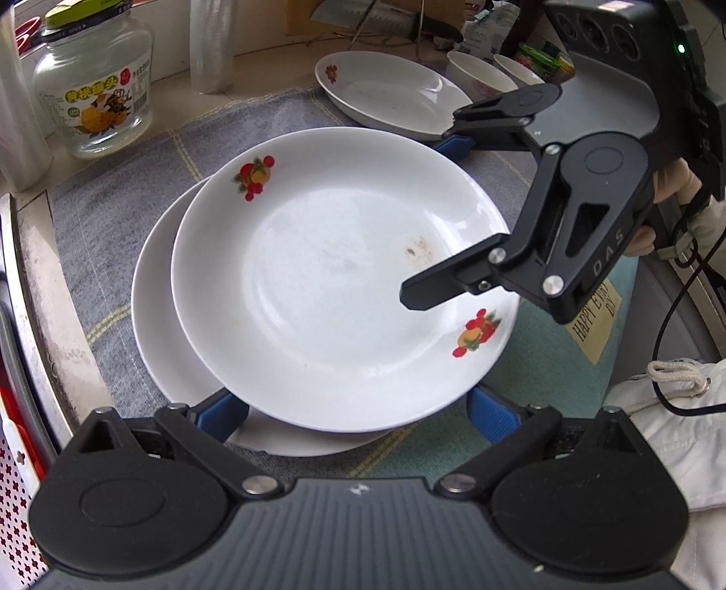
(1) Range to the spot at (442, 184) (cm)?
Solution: 19.2 centimetres
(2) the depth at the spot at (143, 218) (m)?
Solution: 0.198 metres
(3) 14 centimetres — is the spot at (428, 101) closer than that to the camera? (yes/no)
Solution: no
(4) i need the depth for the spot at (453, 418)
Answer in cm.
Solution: 19.1 centimetres
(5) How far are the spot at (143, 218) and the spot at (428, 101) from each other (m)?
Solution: 0.333 metres
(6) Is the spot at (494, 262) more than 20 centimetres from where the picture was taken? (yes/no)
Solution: no
